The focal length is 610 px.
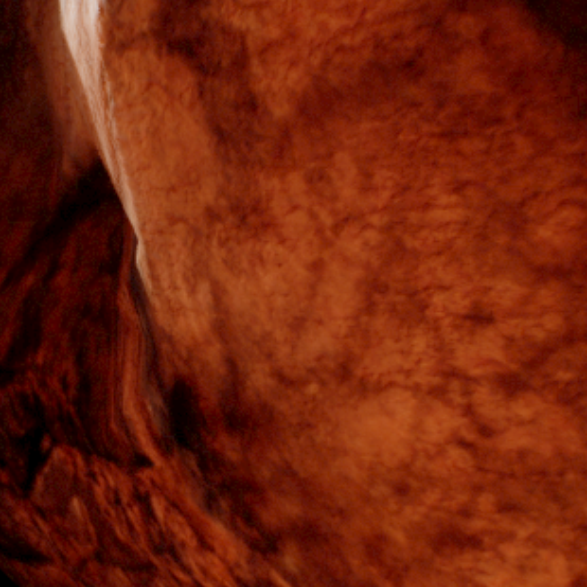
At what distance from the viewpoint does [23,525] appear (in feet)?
22.2

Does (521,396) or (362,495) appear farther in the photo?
(362,495)

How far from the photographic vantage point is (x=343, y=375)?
11.0ft

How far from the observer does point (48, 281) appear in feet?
18.4

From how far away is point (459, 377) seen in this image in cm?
306

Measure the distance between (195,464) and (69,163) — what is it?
2.93 metres

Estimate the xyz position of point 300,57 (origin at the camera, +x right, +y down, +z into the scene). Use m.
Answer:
(0.02, -1.16, 2.96)

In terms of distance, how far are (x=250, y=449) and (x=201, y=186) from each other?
1745mm

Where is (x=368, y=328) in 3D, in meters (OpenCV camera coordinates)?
(0.36, 0.17, 3.19)

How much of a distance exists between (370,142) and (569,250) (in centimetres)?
97

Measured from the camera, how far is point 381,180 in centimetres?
293

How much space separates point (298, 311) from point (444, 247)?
86cm

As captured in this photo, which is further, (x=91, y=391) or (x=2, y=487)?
(x=2, y=487)

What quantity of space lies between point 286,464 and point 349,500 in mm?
423

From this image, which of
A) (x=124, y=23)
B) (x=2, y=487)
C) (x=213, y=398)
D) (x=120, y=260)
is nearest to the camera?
(x=124, y=23)

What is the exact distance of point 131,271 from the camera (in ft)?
14.3

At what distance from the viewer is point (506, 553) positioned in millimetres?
3357

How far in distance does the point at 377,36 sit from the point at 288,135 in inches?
24.9

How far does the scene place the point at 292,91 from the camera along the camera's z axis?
9.93ft

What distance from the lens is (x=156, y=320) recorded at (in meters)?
4.13

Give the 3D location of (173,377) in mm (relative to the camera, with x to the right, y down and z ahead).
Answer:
(-866, 588, 4213)

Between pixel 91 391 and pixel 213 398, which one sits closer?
pixel 213 398

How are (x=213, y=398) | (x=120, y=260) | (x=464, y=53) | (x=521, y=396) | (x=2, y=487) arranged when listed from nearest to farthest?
1. (x=464, y=53)
2. (x=521, y=396)
3. (x=213, y=398)
4. (x=120, y=260)
5. (x=2, y=487)
